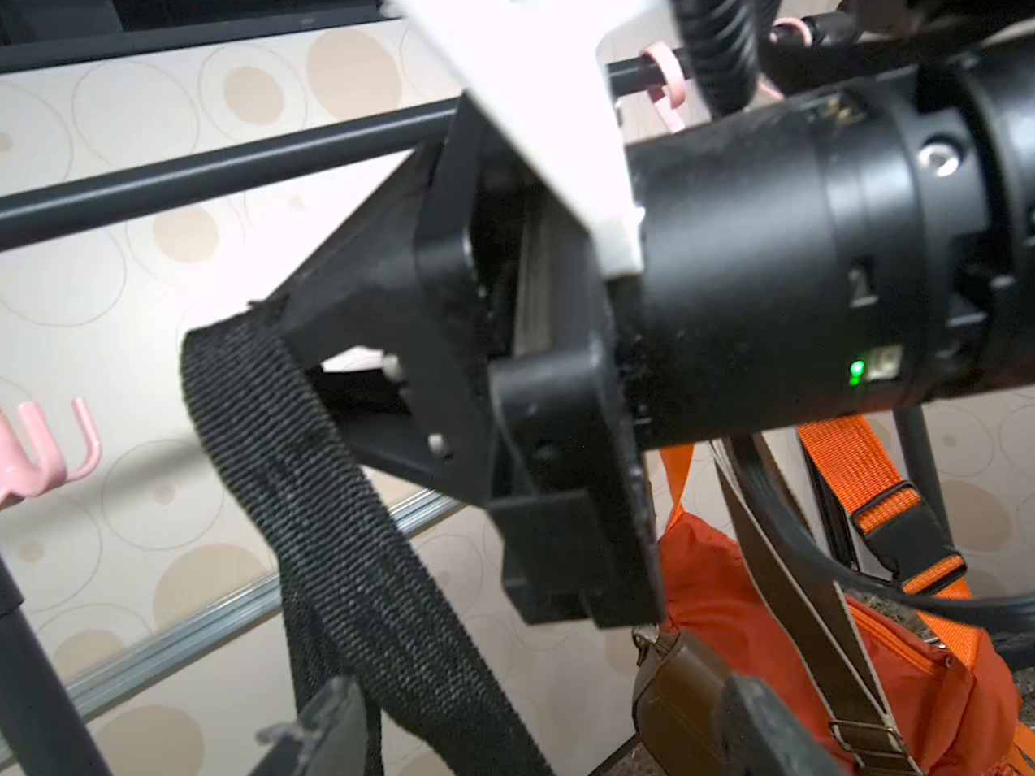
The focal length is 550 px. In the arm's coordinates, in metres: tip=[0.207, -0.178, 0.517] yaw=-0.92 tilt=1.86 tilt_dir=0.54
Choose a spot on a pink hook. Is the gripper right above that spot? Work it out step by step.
Pink hook: at (18, 477)
Where the gripper would land: (545, 701)
Gap right in the image ~ -0.190 m
Gap up in the image ~ 0.117 m
Image right, in the arm's axes = (cos(yaw), sin(yaw)) = (cos(-0.92), sin(-0.92)) = (0.606, -0.796)
Image up, in the arm's axes = (-sin(yaw), cos(yaw)) = (0.796, 0.606)
Move = gap right * image right + gap up * image up = -0.190 * (0.606, -0.796) + 0.117 * (0.796, 0.606) = (-0.022, 0.222) m
Target = tip + move = (0.207, -0.178) + (-0.022, 0.222) = (0.185, 0.044) m
Distance to move = sqrt((-0.022)**2 + 0.222**2) = 0.223 m
Lined up (within 0.02 m)? 0.223 >= 0.02, so no
